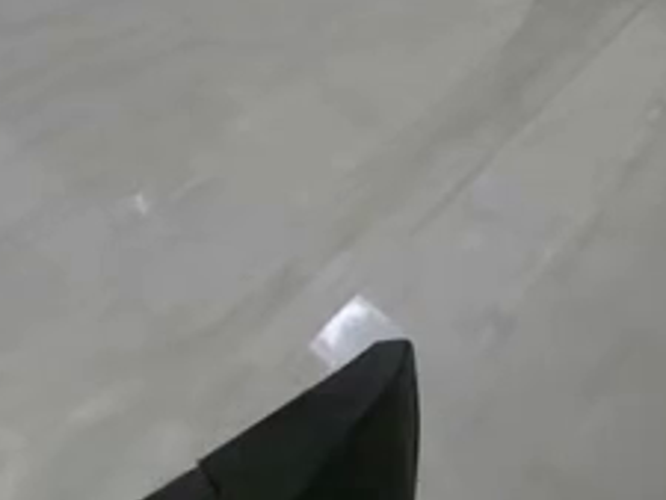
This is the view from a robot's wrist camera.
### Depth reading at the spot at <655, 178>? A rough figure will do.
Around 0.26 meters.

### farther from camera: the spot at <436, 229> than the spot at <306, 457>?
Yes.

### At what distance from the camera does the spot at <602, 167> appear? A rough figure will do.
Around 0.25 meters.

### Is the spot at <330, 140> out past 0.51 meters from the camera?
No.

